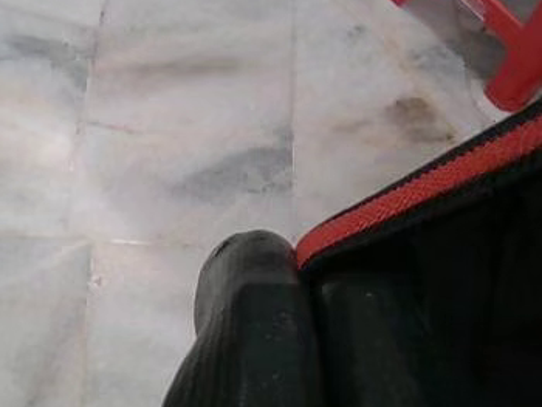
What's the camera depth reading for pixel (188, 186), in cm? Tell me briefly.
About 88.8 centimetres.
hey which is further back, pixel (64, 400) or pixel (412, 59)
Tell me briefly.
Pixel (412, 59).
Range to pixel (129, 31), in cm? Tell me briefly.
100.3 centimetres.
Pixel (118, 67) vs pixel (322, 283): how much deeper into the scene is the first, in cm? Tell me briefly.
Around 89.4 centimetres deeper.
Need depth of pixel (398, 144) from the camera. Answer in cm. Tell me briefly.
Estimated at 100.0 centimetres.
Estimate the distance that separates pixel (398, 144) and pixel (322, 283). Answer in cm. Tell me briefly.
Close to 95.5 centimetres.
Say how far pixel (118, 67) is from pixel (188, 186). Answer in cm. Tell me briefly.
Close to 23.4 centimetres.
